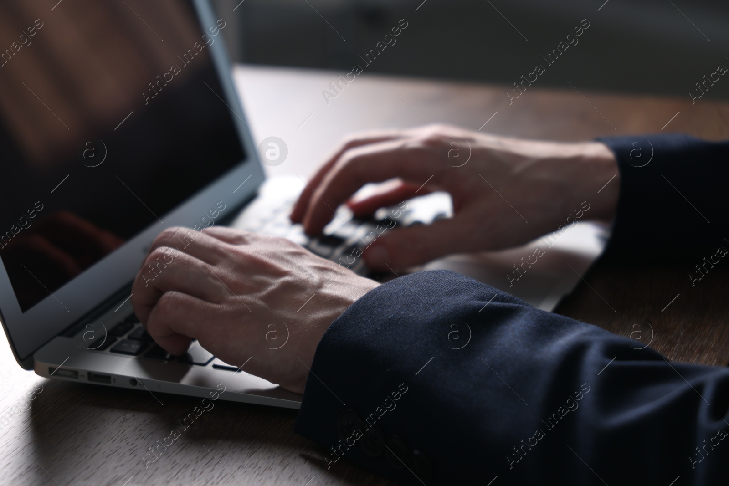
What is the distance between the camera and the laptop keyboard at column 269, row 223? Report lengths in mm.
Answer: Estimated at 572 mm.
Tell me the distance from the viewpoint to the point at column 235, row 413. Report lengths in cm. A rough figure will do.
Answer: Approximately 42 cm.
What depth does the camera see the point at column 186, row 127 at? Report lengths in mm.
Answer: Estimated at 553 mm.
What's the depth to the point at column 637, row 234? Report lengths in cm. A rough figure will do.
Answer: Maybe 52 cm.
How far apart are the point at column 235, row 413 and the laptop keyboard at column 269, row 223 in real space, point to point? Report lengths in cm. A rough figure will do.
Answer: They're about 18 cm apart.
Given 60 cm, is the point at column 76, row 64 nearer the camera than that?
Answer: Yes
